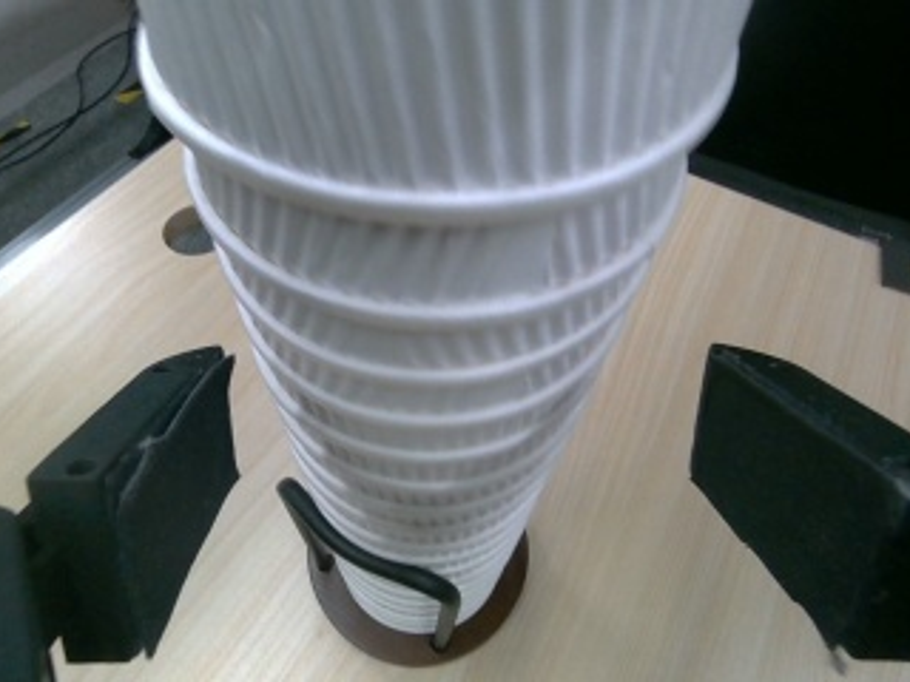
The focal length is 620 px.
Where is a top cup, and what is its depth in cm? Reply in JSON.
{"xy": [447, 95], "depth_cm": 6.0}
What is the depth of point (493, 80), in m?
0.059
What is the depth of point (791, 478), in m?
0.070
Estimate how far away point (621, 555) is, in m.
0.311
